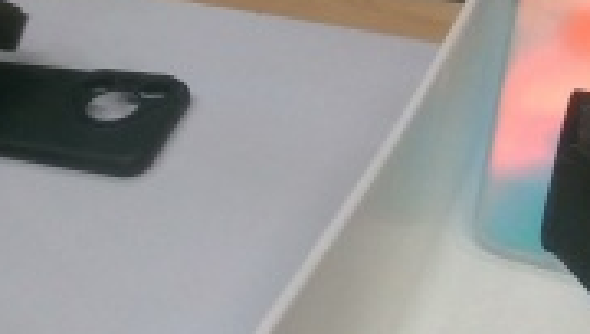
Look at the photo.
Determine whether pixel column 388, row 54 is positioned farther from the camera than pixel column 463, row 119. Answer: Yes.
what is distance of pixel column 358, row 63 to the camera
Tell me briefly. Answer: Roughly 0.415 m from the viewpoint.
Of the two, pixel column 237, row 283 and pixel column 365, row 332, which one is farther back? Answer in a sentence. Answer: That would be pixel column 237, row 283.
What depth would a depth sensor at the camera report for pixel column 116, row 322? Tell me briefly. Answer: 0.273 m.
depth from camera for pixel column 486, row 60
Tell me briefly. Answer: Maybe 0.302 m.
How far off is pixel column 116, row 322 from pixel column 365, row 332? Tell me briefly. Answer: Somewhere around 0.103 m.
